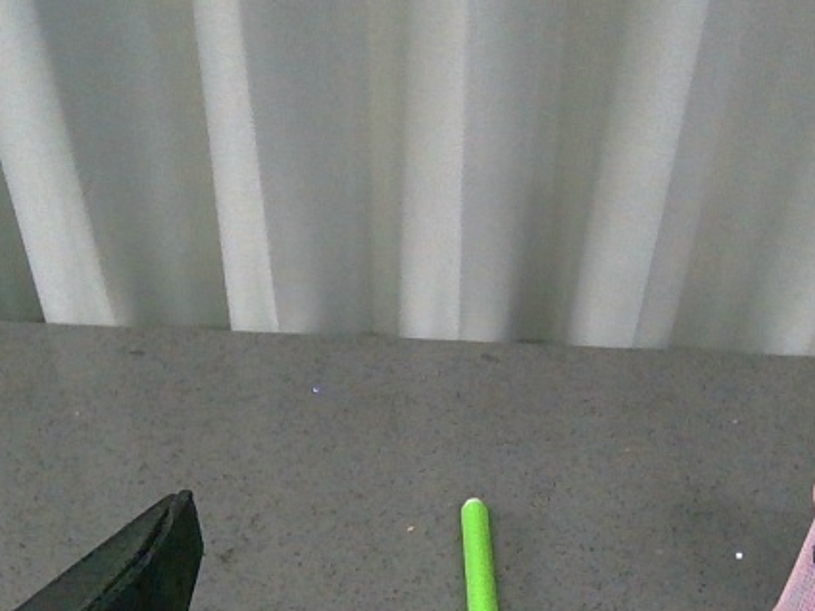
(1) Tell the distance of the fingers tips to the lime-green pen at (x=477, y=540). (in cm) No need to be exact. Reply in plain English.
Solution: From the fingertips, the distance to the lime-green pen at (x=477, y=540) comes to 35 centimetres.
